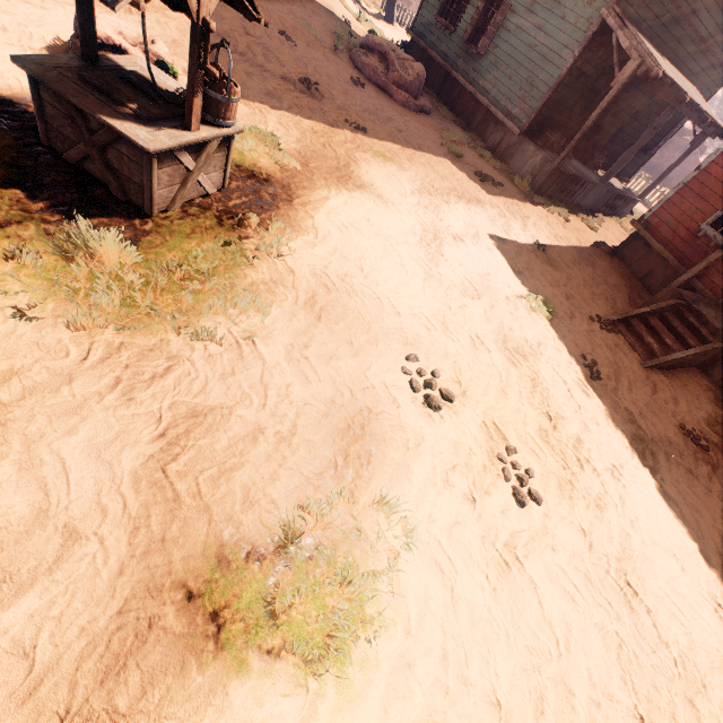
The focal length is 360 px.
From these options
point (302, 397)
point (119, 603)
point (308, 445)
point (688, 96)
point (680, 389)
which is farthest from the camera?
point (688, 96)

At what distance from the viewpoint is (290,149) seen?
637cm

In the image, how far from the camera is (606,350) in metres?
6.61

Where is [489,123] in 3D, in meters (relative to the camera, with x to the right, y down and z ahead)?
(4.45, -8.25, 12.55)

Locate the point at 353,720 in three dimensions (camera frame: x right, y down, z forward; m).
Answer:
(-0.05, 2.09, 2.11)

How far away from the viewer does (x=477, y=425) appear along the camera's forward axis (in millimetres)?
4035

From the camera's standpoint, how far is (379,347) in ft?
13.4

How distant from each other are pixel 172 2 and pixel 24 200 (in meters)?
2.24

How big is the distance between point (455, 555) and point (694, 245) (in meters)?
10.9

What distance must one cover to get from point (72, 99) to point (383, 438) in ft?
13.9

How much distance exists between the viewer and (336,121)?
8.23 m

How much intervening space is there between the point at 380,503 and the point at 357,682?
111 centimetres

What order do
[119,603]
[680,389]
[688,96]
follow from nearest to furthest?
[119,603], [680,389], [688,96]

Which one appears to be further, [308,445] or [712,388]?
[712,388]

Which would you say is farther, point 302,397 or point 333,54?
point 333,54

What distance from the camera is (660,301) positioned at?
27.0ft

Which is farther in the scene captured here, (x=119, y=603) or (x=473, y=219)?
(x=473, y=219)

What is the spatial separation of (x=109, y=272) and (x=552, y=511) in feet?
16.0

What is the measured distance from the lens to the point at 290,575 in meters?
2.42

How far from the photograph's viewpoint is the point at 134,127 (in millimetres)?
3432

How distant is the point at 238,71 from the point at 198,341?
7.32 metres

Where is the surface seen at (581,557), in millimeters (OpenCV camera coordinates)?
(2183, 1947, 3592)

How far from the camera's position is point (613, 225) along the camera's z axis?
13.5 metres
